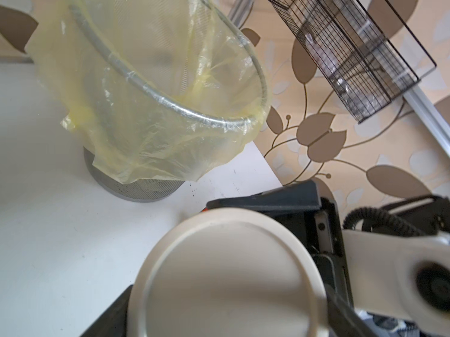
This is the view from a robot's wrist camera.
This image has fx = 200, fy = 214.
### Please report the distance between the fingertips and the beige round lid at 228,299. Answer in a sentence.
From the end effector fingertips to the beige round lid at 228,299 it is 0.6 in.

